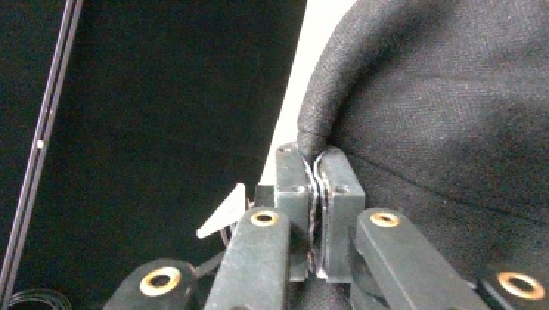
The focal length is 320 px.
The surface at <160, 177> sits 1.22 meters from the camera.
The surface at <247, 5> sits 1.19 meters from the camera.
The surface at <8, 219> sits 1.01 meters from the camera.
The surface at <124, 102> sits 1.09 meters from the camera.
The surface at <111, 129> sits 1.09 meters from the camera.
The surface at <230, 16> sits 1.17 meters from the camera.
